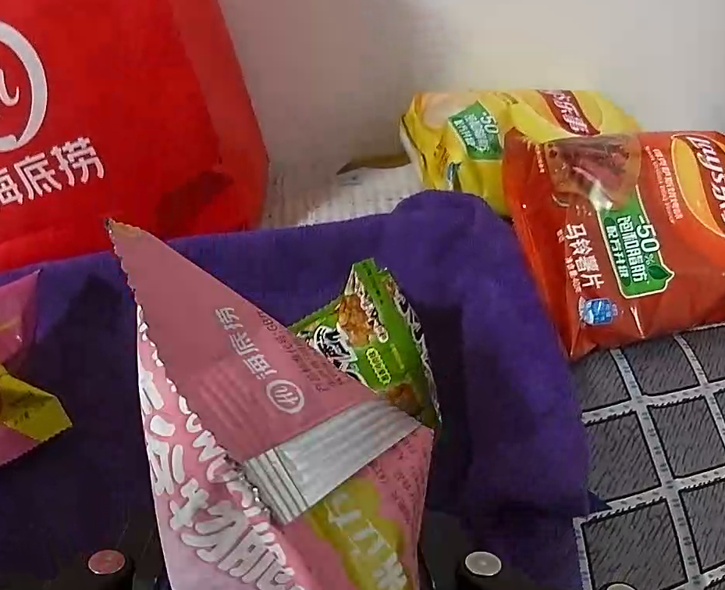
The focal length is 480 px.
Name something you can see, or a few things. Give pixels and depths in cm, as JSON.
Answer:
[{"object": "green packet", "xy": [372, 349], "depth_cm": 15.8}, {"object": "purple cloth", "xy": [505, 318], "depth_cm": 17.6}, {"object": "yellow chip bag", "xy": [489, 138], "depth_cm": 25.5}, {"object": "orange chip bag", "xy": [661, 232], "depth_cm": 18.9}, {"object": "pink triangular snack packet", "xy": [278, 466], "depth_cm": 7.3}, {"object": "red paper bag", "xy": [37, 76], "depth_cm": 18.1}]

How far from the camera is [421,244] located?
0.22 m

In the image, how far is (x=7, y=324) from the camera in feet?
0.61

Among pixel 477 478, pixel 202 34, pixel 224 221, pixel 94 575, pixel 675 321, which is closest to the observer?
pixel 94 575

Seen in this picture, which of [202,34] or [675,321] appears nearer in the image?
[675,321]

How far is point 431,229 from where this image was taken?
0.22 meters

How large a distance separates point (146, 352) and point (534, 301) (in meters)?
0.15

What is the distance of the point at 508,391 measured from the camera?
0.507 ft

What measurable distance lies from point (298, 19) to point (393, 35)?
0.219 ft

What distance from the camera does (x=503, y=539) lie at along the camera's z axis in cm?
12.1

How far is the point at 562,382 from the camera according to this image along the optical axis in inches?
5.91

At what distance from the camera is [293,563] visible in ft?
0.21

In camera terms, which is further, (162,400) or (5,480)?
(5,480)

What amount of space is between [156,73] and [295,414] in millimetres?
192

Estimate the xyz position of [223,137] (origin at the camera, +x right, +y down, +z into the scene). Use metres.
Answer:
(-0.072, -0.087, 0.243)

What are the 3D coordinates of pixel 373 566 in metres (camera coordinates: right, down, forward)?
(0.003, 0.044, 0.069)

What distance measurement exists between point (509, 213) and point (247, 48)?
8.38 inches

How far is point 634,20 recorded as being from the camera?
0.29 m
